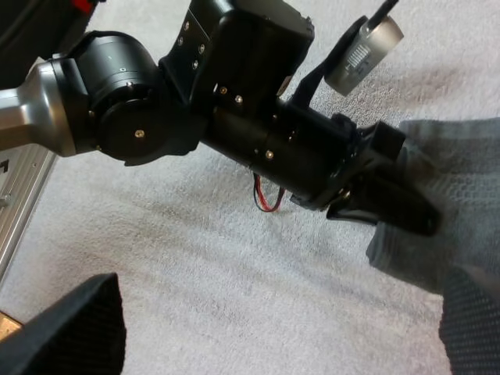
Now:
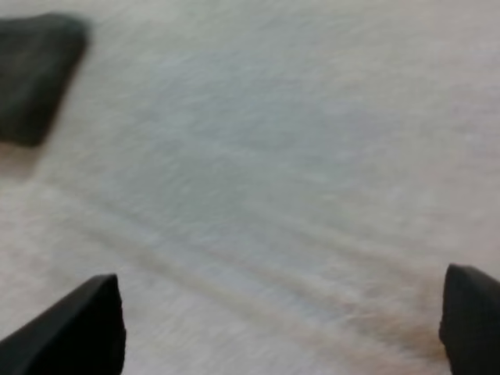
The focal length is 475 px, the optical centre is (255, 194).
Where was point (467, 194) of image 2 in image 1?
out of view
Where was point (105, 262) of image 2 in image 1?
[217, 267]
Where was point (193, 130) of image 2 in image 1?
hidden
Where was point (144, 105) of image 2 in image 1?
hidden
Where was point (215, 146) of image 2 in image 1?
hidden
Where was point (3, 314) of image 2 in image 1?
[131, 316]
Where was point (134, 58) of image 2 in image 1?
hidden
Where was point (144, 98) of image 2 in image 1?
hidden
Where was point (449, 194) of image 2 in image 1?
out of view
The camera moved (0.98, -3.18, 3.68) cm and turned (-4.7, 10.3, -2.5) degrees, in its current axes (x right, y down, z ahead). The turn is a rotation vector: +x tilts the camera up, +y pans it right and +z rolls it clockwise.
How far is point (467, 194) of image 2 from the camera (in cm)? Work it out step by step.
In image 1: out of view, so can't triangulate
Estimated depth ≈ 34.9 cm
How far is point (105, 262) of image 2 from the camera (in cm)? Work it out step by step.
In image 1: (217, 267)
Lens distortion: small
With the camera's turn undone = (217, 267) rotated by (4.7, -10.3, 2.5) degrees = (127, 225)
Disparity in y = 225 − 262 = -37 px
Pixels from centre = 225 − 194 = 31 px
Depth = (focal length × move down − pixels from centre × move ahead) / disparity = (475 × (-3.18) − 31 × 3.68) / (-37) = (-1510.5 − 114.08) / (-37) = -1624.58 / (-37) = 43.9 cm
